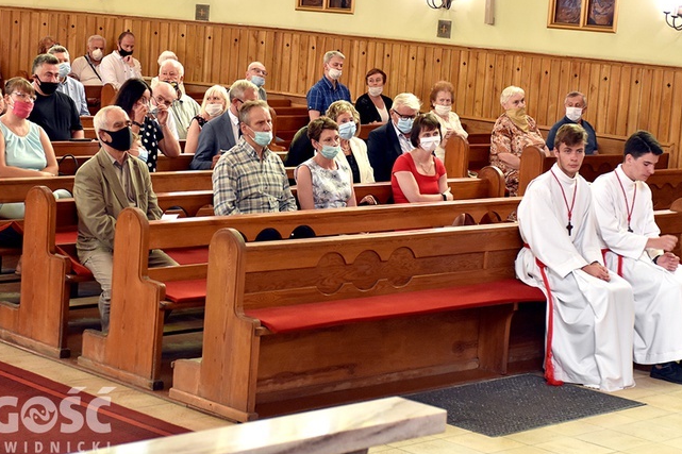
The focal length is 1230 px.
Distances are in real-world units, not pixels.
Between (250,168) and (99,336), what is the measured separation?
4.30 ft

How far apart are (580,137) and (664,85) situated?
4.93 m

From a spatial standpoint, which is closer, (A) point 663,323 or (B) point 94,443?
(B) point 94,443

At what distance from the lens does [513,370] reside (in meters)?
7.02

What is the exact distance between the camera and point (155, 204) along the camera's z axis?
6866 millimetres

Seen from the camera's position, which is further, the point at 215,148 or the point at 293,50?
the point at 293,50

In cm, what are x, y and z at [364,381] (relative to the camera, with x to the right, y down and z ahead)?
(12, 80, 640)

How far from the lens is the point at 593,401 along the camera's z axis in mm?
6445

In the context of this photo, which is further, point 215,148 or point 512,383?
point 215,148

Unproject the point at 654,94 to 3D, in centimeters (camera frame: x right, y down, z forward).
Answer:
(296, -125, 1151)

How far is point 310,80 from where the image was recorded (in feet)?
47.6

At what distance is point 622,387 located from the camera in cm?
676

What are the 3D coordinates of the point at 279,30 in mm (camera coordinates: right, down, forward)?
(-741, -2362, 14697)

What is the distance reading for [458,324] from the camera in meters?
6.86

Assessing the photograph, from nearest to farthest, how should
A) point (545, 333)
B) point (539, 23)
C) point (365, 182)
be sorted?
point (545, 333) < point (365, 182) < point (539, 23)

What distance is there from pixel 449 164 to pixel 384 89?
13.1ft

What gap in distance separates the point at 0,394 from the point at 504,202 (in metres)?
3.34

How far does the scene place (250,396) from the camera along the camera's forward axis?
566cm

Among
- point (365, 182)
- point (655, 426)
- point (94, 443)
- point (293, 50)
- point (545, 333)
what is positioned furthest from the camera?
point (293, 50)

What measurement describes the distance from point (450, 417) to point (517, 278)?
1361 millimetres

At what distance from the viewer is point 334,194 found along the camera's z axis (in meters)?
7.31

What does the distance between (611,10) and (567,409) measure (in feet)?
21.4

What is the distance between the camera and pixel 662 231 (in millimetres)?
7764
